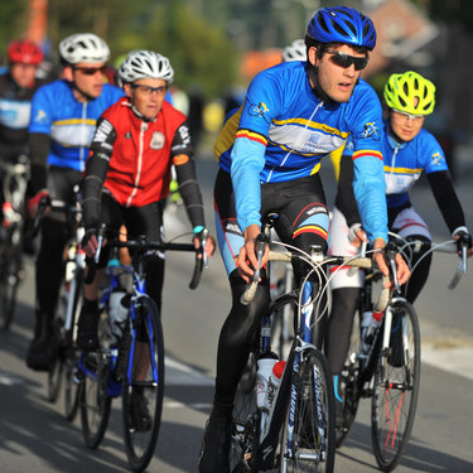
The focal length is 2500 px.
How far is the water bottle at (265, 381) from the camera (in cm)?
1046.9
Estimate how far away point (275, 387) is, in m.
10.273
